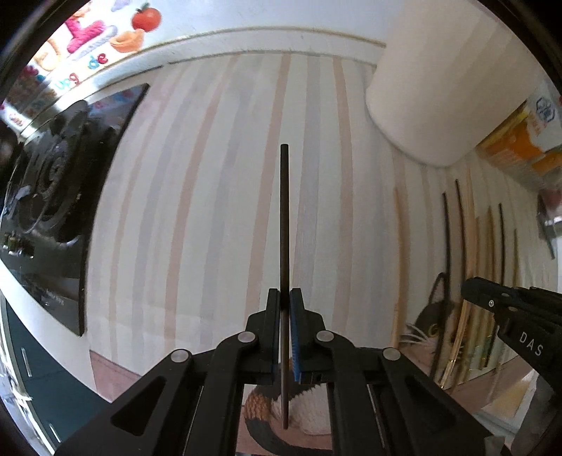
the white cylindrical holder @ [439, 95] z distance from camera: 11 cm.
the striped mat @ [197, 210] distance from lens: 18 cm.
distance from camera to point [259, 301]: 16 cm.
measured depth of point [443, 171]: 18 cm.
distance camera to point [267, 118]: 20 cm.
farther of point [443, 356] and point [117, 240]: Point [117, 240].
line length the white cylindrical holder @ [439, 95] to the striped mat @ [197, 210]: 24 cm.
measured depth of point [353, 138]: 19 cm.
